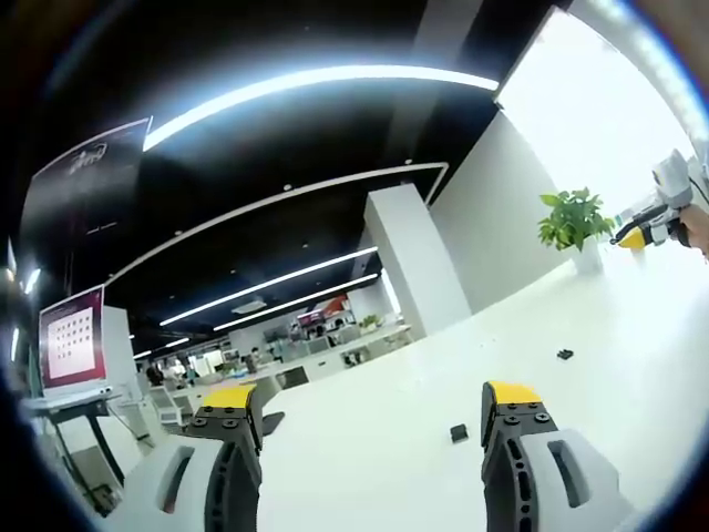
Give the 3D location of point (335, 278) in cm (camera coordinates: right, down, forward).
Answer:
(-69.7, 2.8, 543.8)

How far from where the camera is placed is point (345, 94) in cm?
178.8

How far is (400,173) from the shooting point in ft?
10.974

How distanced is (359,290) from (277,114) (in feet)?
13.345

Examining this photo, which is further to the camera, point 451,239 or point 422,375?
point 451,239

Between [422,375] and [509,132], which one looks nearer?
[422,375]

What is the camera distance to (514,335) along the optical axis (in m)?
0.495

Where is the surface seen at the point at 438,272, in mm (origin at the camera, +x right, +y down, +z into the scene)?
(1012, -75, 3150)

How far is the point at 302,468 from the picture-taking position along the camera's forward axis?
9.54 inches

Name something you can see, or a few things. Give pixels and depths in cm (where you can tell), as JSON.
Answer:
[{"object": "potted plant", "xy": [574, 218]}, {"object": "stand", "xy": [72, 349]}, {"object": "white table", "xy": [377, 454], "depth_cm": 24.1}]

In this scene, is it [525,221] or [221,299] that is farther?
[221,299]

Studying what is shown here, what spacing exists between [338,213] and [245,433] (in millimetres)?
3896

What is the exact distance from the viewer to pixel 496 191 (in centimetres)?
266.5

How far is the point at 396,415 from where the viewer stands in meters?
0.358

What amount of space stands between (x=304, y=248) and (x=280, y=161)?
2.109m

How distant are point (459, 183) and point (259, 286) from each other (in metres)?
4.245

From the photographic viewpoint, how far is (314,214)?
3.585 meters

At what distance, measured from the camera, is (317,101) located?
1.773 meters
